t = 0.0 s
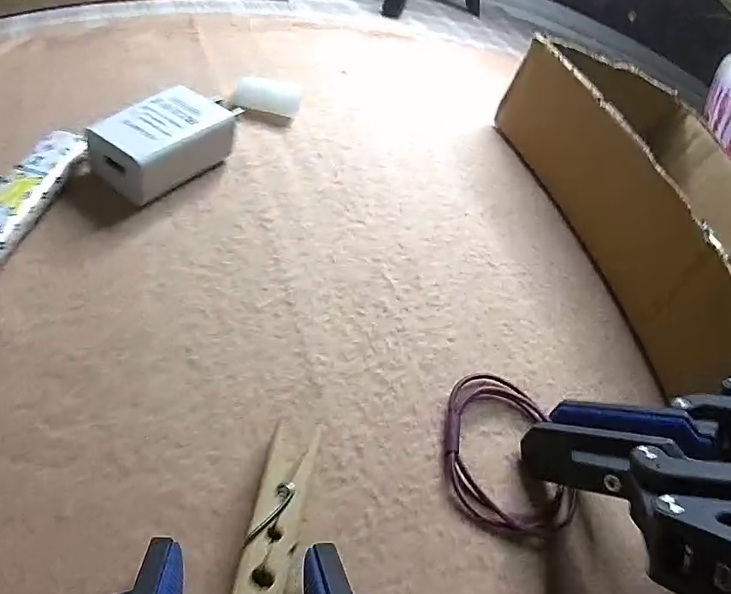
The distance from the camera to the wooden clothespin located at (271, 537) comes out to 0.12 m.
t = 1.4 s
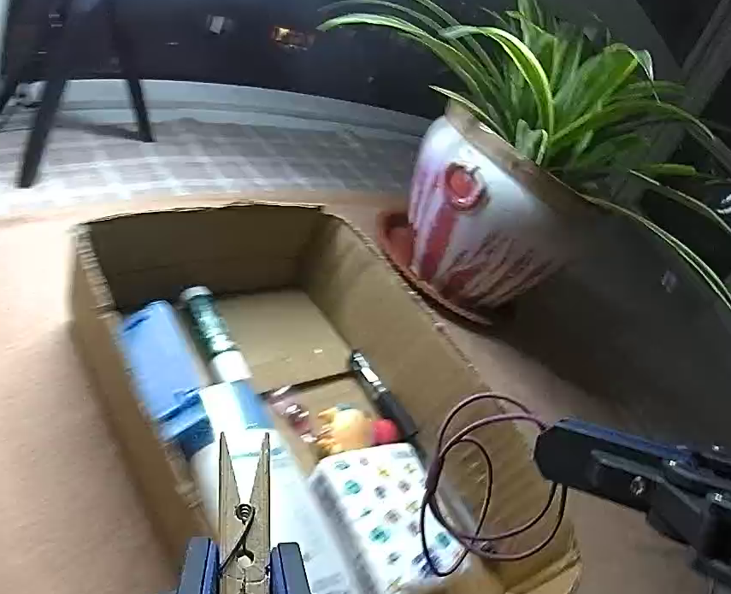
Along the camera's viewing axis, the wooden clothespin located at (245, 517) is 0.11 m out.
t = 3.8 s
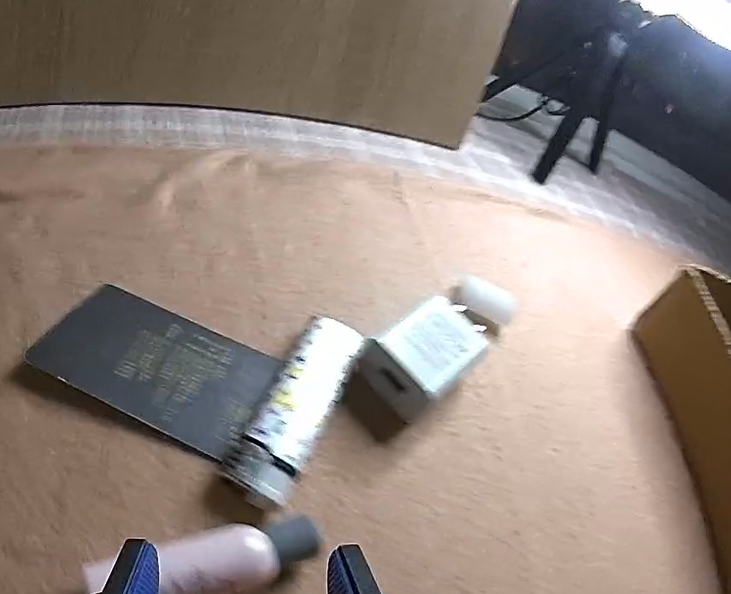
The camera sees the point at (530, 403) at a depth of 0.24 m.
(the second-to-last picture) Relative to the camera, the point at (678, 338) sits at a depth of 0.82 m.
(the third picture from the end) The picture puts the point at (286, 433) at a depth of 0.14 m.
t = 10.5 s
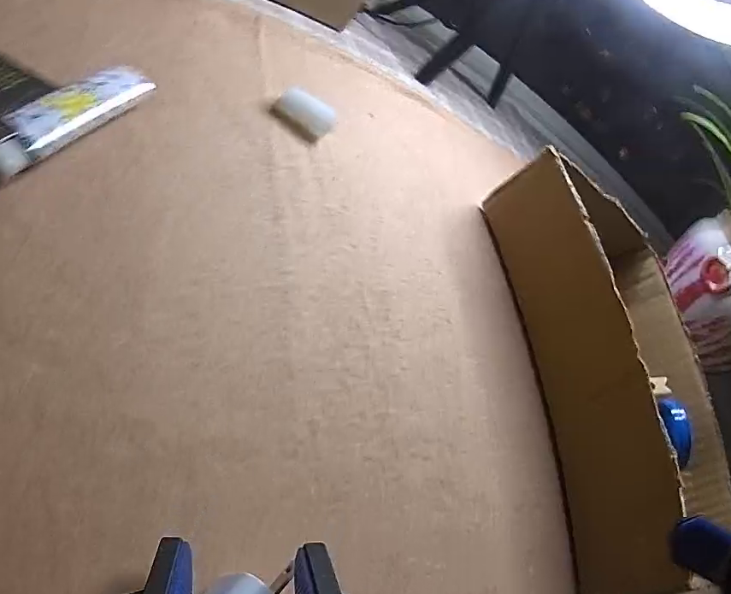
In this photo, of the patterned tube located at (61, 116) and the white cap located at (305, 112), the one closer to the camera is the patterned tube.
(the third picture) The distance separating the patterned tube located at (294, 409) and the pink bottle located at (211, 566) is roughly 0.06 m.
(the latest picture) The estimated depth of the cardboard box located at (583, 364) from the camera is 0.25 m.
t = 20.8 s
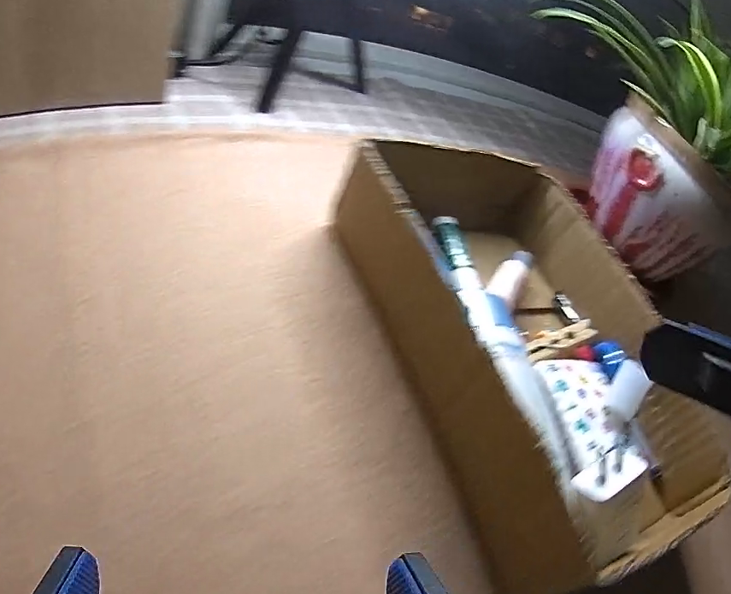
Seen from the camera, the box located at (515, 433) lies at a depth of 0.20 m.
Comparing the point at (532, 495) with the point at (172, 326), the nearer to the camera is the point at (532, 495).
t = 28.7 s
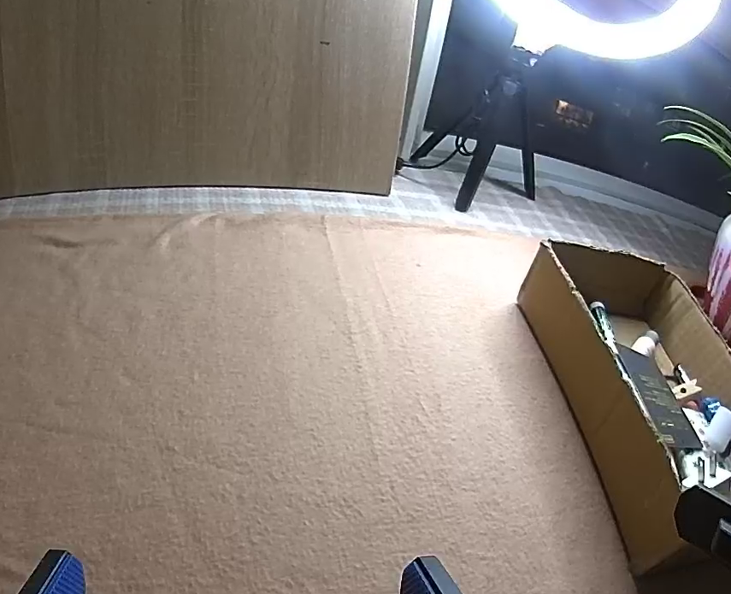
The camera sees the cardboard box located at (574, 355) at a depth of 0.36 m.
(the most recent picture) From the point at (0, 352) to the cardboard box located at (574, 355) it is 0.40 m.
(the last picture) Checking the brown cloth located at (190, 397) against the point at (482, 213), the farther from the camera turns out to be the point at (482, 213).
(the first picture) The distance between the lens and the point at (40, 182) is 0.16 m.
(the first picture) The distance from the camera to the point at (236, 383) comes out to 0.15 m.
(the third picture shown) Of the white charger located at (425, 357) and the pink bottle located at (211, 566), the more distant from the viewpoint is the white charger.
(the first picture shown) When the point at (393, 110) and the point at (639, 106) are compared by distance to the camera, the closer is the point at (393, 110).
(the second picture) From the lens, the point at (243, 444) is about 0.21 m away.
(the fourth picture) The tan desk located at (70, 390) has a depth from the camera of 0.12 m.
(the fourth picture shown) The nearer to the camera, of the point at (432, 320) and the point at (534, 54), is the point at (432, 320).
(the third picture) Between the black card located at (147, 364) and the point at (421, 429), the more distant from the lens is the point at (421, 429).
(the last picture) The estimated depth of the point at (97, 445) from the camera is 0.25 m.
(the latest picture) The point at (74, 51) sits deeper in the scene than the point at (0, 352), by 0.11 m.
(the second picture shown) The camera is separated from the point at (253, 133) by 0.55 m.
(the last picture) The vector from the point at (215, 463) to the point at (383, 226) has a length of 0.29 m.
